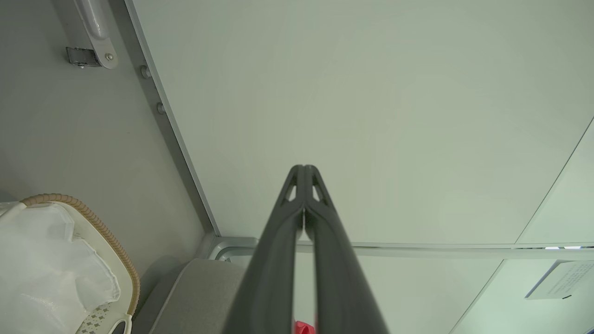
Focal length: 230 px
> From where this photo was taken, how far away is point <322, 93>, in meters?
I'd say 0.567 m.
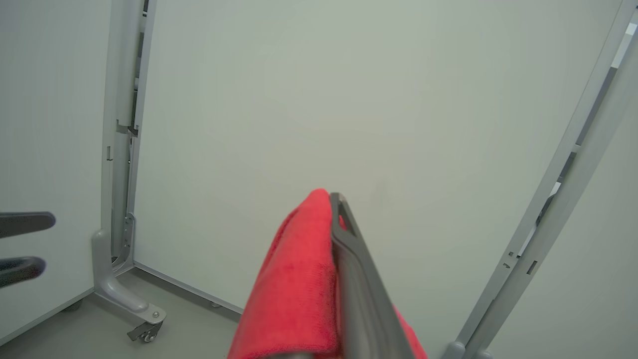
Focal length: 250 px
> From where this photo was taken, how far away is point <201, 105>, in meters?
I'd say 0.602 m.
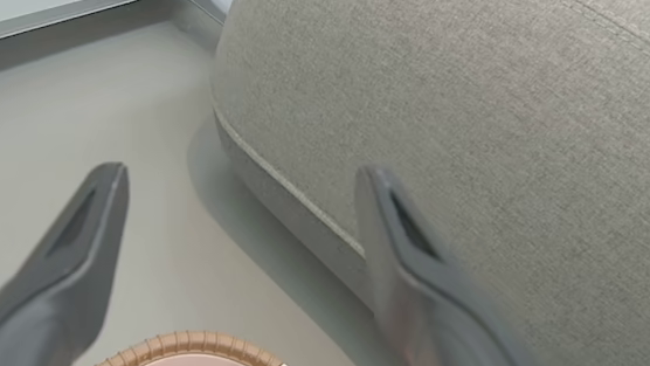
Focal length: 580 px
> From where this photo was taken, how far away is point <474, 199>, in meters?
I'd say 0.355 m.
